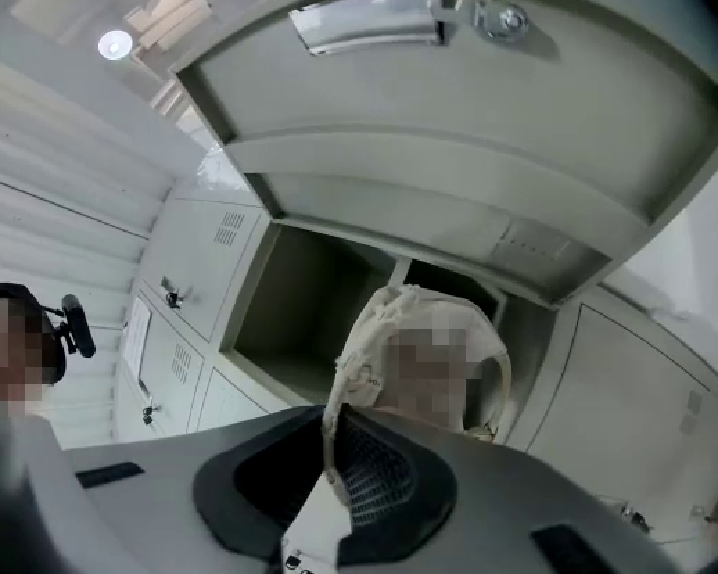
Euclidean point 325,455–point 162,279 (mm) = 554
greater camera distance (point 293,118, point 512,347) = point 512,347
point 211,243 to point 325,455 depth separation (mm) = 263
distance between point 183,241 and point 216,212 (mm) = 122
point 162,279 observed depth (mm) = 381
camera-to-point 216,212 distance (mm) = 367
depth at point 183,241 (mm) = 385
